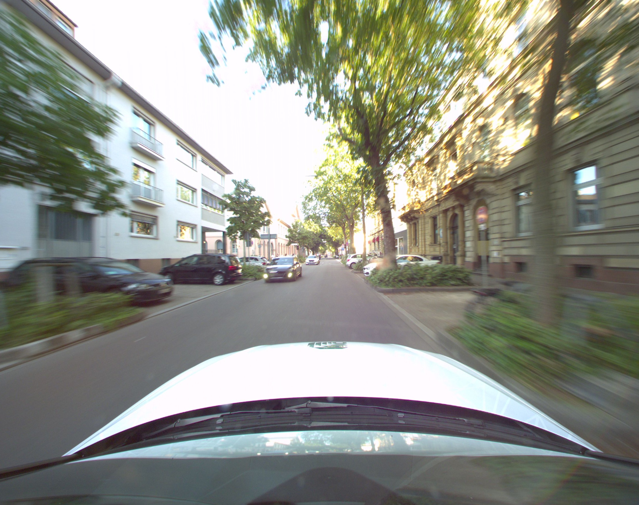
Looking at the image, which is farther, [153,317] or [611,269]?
[611,269]

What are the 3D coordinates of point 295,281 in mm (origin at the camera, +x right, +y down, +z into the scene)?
(-1583, 1679, 13377)

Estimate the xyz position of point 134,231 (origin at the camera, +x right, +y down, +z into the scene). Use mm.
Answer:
(-11290, -1156, 14276)

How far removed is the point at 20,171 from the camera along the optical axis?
4.80 m

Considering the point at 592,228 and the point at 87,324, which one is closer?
the point at 87,324

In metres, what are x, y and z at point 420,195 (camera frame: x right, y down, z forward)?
(8.77, -4.97, 21.69)

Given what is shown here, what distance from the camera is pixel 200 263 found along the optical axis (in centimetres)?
1265

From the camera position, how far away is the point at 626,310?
290 centimetres

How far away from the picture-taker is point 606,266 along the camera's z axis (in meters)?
7.17

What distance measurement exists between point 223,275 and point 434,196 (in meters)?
16.5

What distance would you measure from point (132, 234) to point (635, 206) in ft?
69.3

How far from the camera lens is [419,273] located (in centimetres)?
960

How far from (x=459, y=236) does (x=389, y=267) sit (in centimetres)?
727

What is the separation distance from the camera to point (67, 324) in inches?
184

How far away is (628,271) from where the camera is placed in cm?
661

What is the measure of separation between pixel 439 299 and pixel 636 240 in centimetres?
523

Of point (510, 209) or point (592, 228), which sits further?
point (510, 209)

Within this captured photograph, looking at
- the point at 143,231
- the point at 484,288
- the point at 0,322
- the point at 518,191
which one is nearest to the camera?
the point at 484,288

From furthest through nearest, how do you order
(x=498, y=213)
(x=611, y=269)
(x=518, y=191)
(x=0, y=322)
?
(x=498, y=213) > (x=518, y=191) > (x=611, y=269) > (x=0, y=322)

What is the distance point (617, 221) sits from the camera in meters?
6.86

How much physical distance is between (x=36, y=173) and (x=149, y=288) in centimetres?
359

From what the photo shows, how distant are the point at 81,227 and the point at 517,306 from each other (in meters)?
16.5

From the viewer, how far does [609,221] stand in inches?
278
